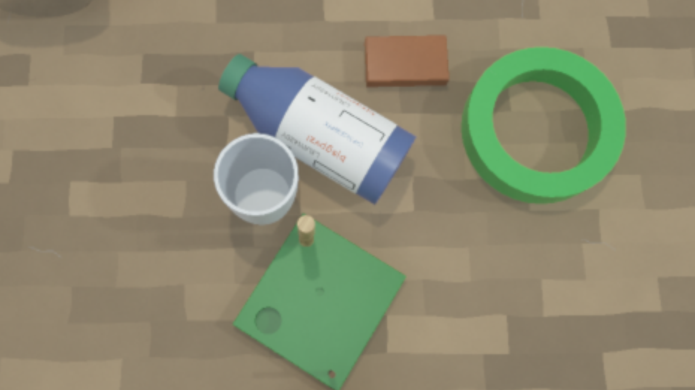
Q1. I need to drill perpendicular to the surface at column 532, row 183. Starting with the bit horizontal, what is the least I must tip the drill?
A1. 90°.

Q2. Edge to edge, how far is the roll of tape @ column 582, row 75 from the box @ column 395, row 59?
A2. 18 millimeters.

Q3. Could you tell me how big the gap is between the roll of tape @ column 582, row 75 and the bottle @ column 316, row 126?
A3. 39 millimeters.

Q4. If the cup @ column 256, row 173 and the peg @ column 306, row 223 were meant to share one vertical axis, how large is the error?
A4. 44 millimeters.

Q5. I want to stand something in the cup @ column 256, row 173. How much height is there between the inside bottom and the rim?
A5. 62 millimeters.

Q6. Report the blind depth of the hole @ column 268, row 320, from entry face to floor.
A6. 7 millimeters.

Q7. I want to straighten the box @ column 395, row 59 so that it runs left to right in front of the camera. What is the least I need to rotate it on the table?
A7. 2°.

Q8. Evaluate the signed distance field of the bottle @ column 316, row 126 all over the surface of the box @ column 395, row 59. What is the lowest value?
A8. 26 millimeters.

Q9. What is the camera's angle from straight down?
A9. 13°.

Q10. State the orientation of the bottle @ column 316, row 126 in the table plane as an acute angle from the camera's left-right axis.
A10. 31°.

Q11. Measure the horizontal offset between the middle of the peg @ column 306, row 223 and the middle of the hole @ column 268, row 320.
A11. 61 millimeters.

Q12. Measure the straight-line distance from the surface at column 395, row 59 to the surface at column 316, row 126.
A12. 95 millimeters.

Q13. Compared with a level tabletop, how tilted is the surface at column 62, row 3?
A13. 90°.

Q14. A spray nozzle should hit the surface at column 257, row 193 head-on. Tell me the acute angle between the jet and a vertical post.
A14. 0°.

